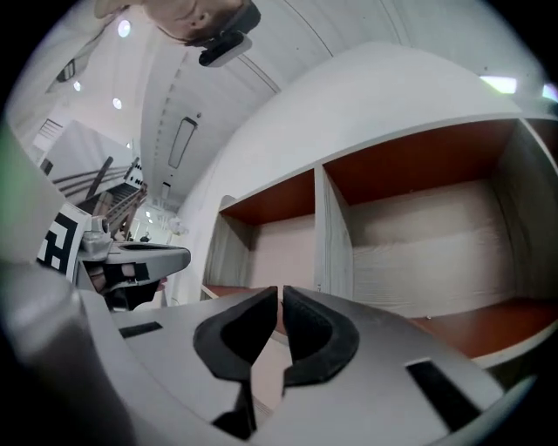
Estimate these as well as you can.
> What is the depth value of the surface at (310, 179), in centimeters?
21.0 centimeters.
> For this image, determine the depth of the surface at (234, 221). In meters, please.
0.388 meters.
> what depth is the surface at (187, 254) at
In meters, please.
0.156 meters.
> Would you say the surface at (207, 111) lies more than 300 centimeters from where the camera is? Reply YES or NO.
NO.
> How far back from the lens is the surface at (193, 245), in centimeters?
104.2 centimeters.
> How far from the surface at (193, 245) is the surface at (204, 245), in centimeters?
34.1 centimeters.
